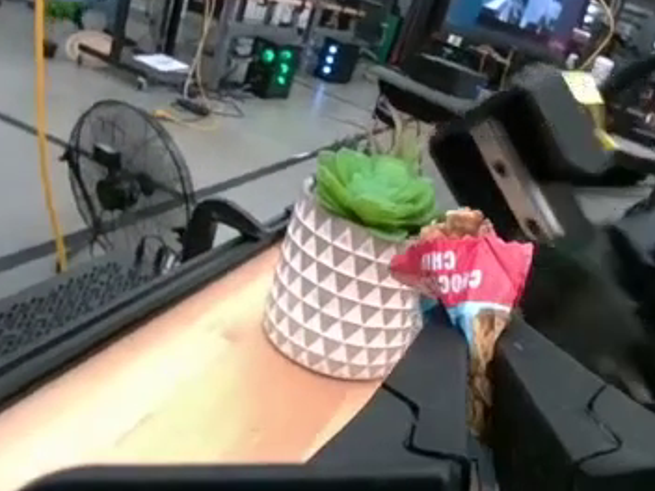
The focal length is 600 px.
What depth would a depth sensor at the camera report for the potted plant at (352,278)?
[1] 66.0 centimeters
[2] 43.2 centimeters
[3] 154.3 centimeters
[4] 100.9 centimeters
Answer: [2]
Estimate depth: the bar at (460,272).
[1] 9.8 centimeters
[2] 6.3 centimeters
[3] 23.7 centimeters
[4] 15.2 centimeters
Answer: [1]
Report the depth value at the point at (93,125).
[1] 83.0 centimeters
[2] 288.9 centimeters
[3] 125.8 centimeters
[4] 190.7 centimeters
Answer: [4]
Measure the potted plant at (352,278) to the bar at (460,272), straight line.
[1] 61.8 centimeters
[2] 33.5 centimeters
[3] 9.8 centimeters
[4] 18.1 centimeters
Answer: [2]
